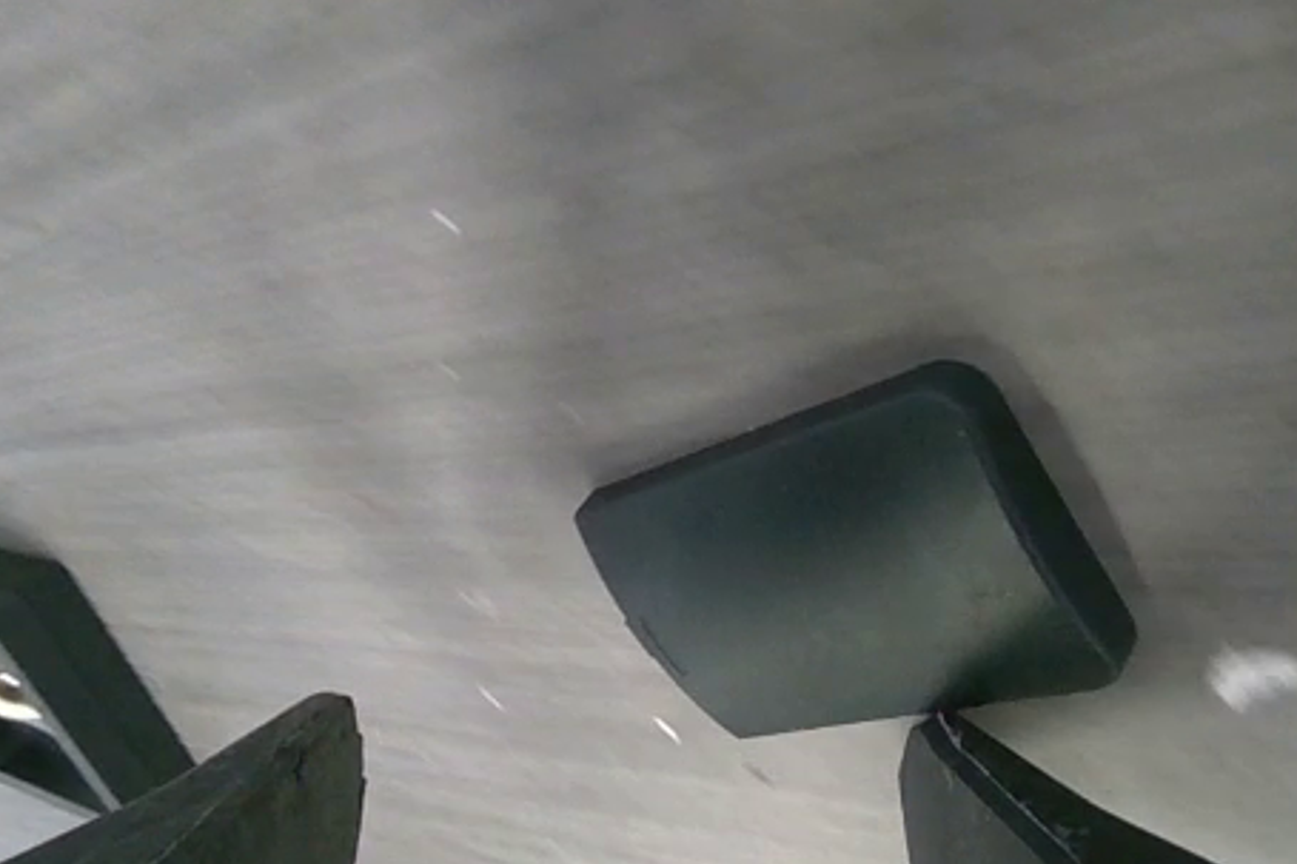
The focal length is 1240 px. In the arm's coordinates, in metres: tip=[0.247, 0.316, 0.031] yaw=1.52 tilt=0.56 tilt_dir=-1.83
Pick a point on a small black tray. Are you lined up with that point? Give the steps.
Small black tray: pixel (12, 665)
Spot straight below the gripper: (685, 662)
Offset right in the image ~ -0.151 m
Offset up in the image ~ -0.073 m
Image right, in the arm's axes = (cos(yaw), sin(yaw)) = (cos(1.52), sin(1.52)) = (0.051, 0.999)
Image up, in the arm's axes = (-sin(yaw), cos(yaw)) = (-0.999, 0.051)
Move = offset right * image right + offset up * image up = -0.151 * (0.051, 0.999) + (-0.073) * (-0.999, 0.051) = (0.065, -0.155) m
Goal = tip + move = (0.247, 0.316) + (0.065, -0.155) = (0.312, 0.161) m
Length of the move = sqrt(0.065**2 + (-0.155)**2) = 0.168 m
Lined up (within 0.02 m)? 0.168 >= 0.02, so no
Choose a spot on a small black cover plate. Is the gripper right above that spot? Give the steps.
Small black cover plate: pixel (853, 551)
Spot straight below the gripper: (685, 662)
Offset right in the image ~ 0.020 m
Offset up in the image ~ 0.028 m
Image right, in the arm's axes = (cos(yaw), sin(yaw)) = (cos(1.52), sin(1.52)) = (0.051, 0.999)
Image up, in the arm's axes = (-sin(yaw), cos(yaw)) = (-0.999, 0.051)
Move = offset right * image right + offset up * image up = 0.020 * (0.051, 0.999) + 0.028 * (-0.999, 0.051) = (-0.027, 0.021) m
Goal = tip + move = (0.247, 0.316) + (-0.027, 0.021) = (0.220, 0.337) m
Length of the move = sqrt((-0.027)**2 + 0.021**2) = 0.034 m
Lined up (within 0.02 m)? 0.034 >= 0.02, so no
